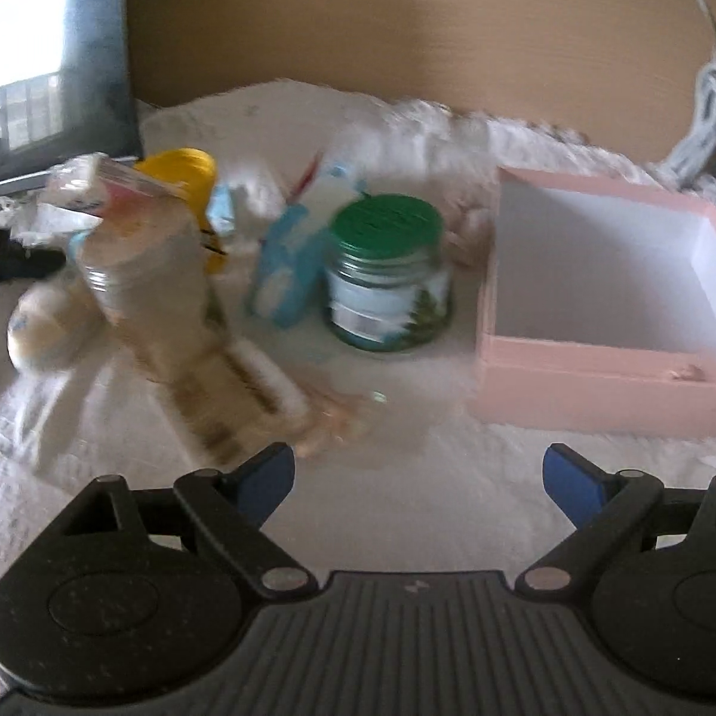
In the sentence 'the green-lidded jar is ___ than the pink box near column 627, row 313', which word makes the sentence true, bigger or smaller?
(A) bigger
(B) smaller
B
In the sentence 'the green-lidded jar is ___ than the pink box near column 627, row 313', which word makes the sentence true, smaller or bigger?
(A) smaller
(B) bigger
A
